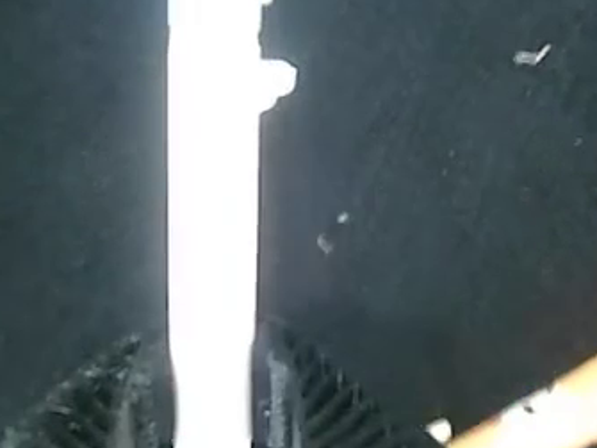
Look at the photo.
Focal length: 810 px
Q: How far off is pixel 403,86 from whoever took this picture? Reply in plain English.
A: 123 millimetres from the camera.
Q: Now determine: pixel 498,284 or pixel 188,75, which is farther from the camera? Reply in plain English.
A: The farther one is pixel 498,284.
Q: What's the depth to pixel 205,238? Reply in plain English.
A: Looks like 116 millimetres.
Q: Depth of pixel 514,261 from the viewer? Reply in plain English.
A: Maybe 132 millimetres.
